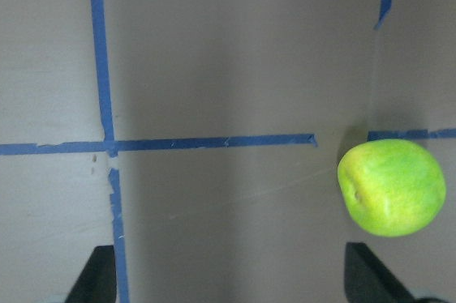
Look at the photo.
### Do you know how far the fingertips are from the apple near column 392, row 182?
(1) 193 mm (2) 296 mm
1

